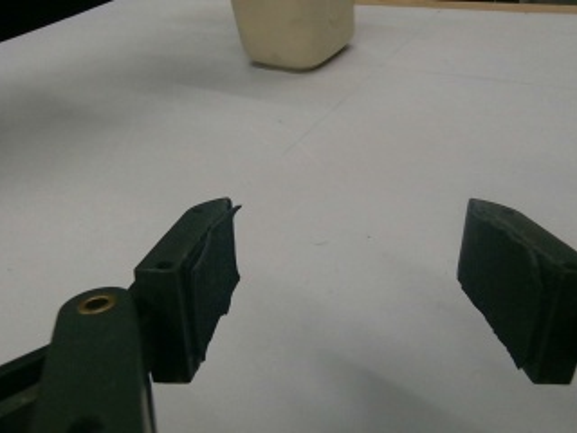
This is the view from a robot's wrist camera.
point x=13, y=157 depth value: 0.285 meters
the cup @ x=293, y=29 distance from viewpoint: 0.290 meters
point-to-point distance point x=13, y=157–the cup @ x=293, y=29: 0.218 meters
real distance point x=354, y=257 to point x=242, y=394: 0.070 meters
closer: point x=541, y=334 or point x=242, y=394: point x=541, y=334
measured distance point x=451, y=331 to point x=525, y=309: 0.063 meters
